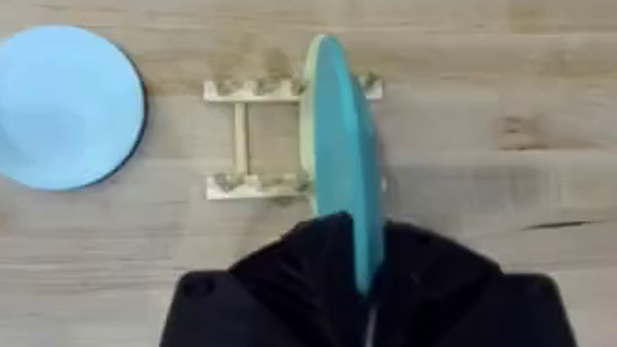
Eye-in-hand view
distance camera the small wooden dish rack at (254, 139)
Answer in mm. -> Approx. 490 millimeters
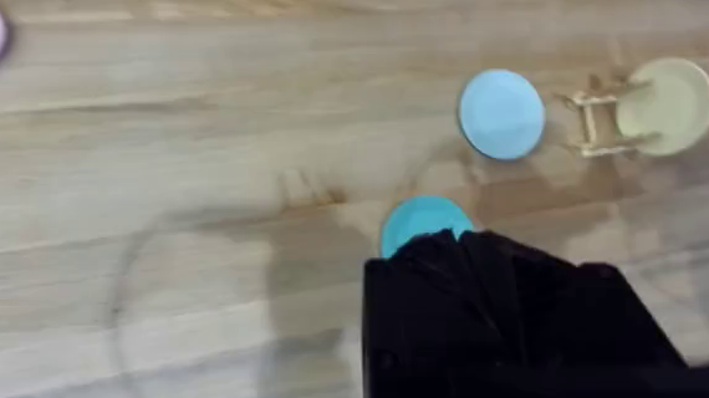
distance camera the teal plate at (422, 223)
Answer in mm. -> Approx. 530 millimeters
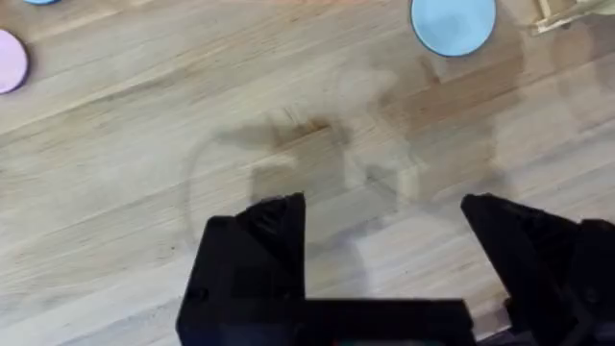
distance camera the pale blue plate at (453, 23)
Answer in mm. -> Approx. 470 millimeters
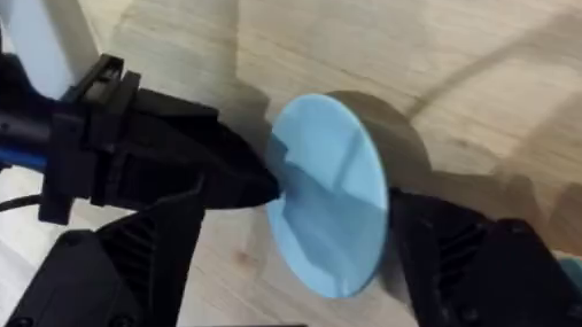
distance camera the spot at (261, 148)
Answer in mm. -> Approx. 287 millimeters
